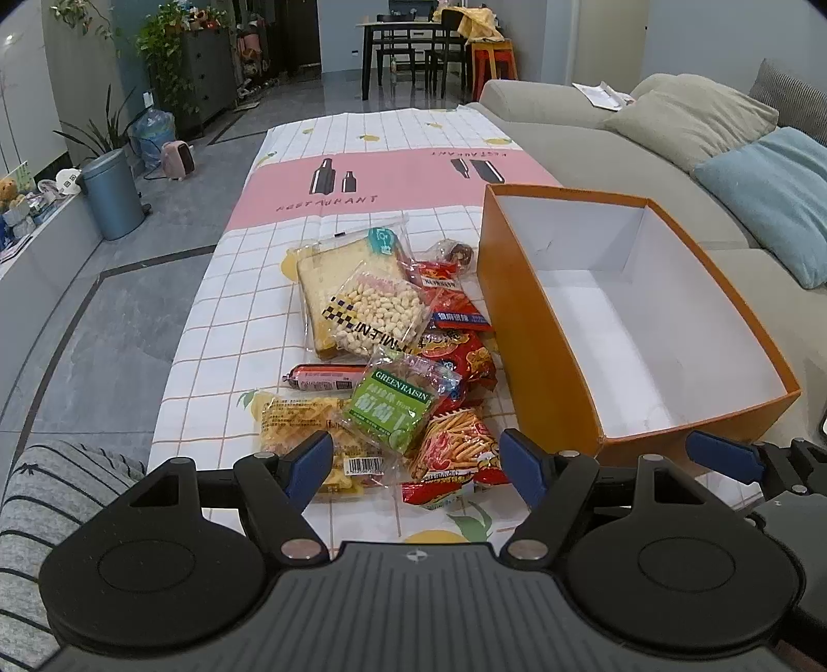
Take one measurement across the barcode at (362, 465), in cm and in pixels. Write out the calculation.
Physical span ≈ 2.7 cm
Edge pixels: (343, 467), (381, 465)
Span in the image = √((381 - 343)² + (467 - 465)²) = 38 px
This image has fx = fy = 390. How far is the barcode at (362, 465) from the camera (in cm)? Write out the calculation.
Distance from the camera = focal length × physical span / span in the image = 390 × 2.7 / 38 = 27.7 cm
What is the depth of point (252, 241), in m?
0.510
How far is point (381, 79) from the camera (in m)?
3.350
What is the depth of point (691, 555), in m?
0.048
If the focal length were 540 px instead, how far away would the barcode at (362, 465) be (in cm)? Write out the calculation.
Distance from the camera = focal length × physical span / span in the image = 540 × 2.7 / 38 = 38.4 cm
